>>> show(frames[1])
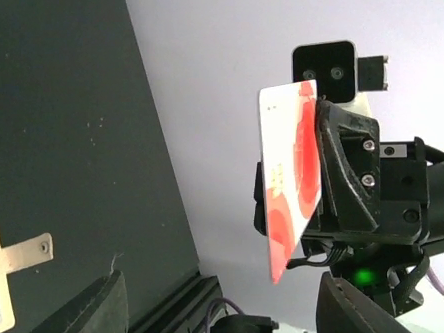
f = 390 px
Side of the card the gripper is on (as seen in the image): left
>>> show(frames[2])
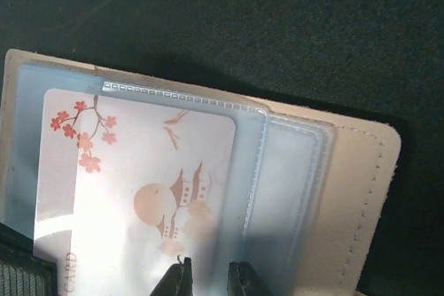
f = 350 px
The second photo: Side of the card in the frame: left.
